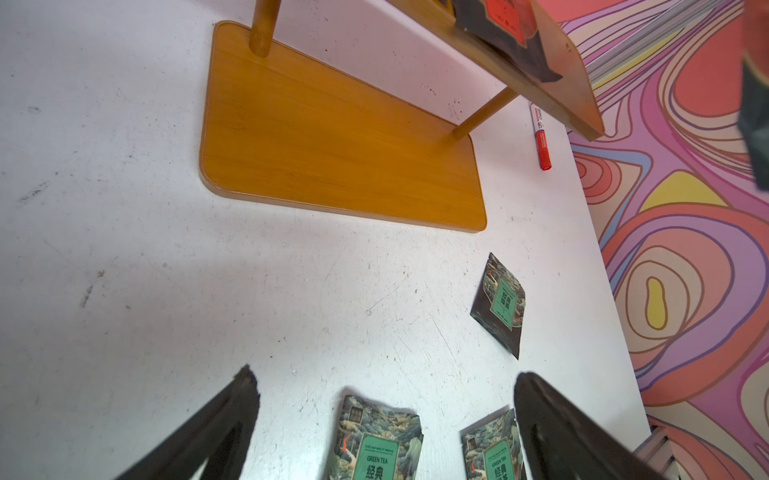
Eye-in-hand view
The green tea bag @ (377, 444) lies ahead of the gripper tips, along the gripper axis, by 0.044 meters.
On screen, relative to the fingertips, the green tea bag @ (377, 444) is lower.
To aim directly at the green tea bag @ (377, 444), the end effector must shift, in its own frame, down.
